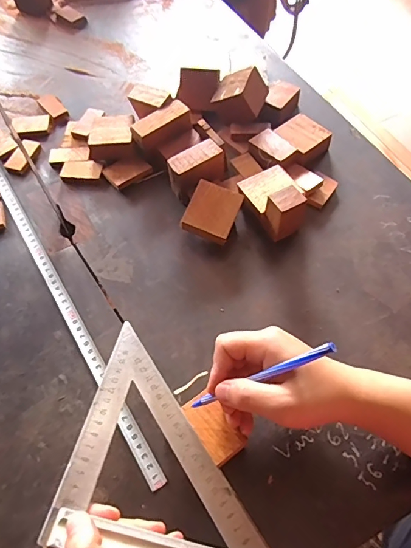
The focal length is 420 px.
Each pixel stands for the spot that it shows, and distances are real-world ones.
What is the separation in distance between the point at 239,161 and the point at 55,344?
1.065ft

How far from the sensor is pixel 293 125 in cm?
55.5

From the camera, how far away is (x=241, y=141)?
22.18 inches

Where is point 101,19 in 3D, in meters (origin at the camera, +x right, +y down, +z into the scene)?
(-0.194, -0.477, 0.777)

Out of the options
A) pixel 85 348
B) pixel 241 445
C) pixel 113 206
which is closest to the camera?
pixel 241 445

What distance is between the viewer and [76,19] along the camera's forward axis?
755 mm

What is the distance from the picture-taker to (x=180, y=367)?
0.42 m

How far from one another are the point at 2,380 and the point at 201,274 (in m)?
0.23

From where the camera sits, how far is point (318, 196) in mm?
515

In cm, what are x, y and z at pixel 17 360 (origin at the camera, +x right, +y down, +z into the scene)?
(-19.6, 9.0, 43.3)

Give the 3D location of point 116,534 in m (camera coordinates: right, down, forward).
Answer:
(-0.062, 0.183, 0.291)

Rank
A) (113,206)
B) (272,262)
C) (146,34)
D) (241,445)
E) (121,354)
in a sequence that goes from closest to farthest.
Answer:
(241,445) → (121,354) → (272,262) → (113,206) → (146,34)

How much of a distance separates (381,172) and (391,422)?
1.123 feet

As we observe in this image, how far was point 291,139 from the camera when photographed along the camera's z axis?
21.32 inches

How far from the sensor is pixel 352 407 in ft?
1.03

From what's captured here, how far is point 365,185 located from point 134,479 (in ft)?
1.41

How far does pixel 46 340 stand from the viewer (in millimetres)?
443

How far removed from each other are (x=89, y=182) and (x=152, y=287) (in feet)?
0.61

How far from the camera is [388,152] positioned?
155.7 cm

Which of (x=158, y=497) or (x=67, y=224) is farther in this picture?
(x=67, y=224)

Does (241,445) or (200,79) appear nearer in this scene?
(241,445)

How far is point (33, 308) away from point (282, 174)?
33.2 cm

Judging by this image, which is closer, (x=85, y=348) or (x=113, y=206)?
(x=85, y=348)
